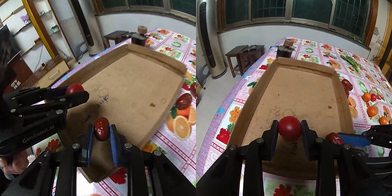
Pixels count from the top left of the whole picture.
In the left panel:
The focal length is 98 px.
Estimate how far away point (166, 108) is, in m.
0.158
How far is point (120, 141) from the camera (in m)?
0.088
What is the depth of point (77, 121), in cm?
18.9
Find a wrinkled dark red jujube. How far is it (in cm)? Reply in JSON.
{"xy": [102, 128], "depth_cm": 11.1}
